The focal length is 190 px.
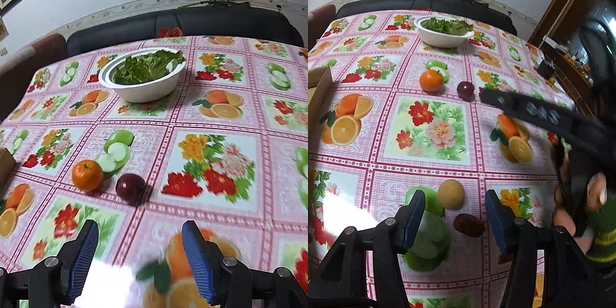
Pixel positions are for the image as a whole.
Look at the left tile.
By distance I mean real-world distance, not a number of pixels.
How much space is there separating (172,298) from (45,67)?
2.126 ft

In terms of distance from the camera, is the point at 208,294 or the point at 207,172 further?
the point at 207,172

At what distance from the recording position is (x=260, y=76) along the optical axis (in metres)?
0.31

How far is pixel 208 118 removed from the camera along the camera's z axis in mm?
257

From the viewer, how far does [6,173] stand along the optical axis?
10.01 inches

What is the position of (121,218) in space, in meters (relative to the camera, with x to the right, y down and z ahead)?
(-0.031, 0.062, 0.179)

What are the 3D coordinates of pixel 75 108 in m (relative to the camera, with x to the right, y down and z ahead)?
(-0.154, -0.095, 0.360)

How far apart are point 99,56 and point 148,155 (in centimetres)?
35.3

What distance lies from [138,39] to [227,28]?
0.63m

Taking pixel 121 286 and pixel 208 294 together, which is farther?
pixel 121 286

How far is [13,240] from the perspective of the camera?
173 millimetres

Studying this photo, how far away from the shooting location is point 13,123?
39.7cm

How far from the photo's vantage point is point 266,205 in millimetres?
157

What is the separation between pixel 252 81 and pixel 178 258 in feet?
1.06

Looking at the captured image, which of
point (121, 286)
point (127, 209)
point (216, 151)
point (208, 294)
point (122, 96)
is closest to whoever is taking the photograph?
point (208, 294)

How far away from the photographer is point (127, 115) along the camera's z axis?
298 millimetres

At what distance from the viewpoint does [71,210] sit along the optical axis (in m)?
0.19
